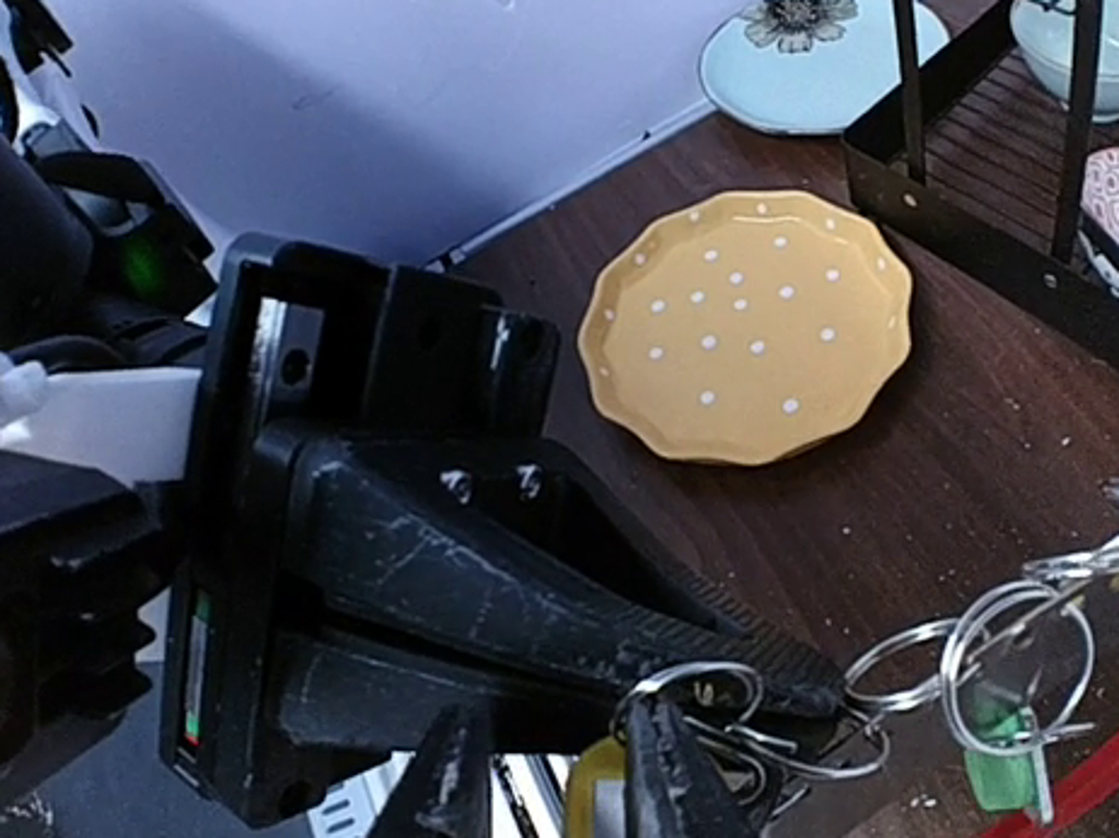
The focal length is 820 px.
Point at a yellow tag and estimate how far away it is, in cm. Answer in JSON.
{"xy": [593, 800], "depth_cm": 8.9}
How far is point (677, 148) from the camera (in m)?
0.605
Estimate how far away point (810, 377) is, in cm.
43.0
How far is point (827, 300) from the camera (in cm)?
45.6
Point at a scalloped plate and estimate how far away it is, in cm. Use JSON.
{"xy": [743, 332], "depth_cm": 46.6}
